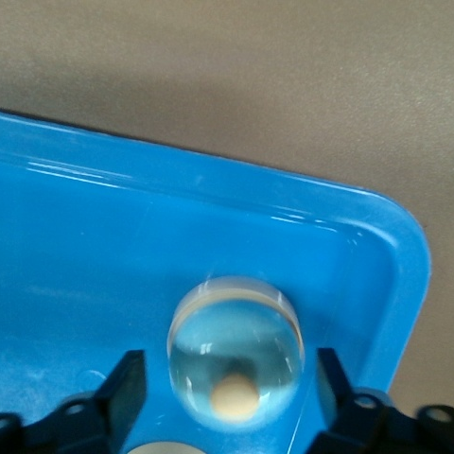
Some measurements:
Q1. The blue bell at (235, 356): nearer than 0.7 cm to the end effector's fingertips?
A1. No

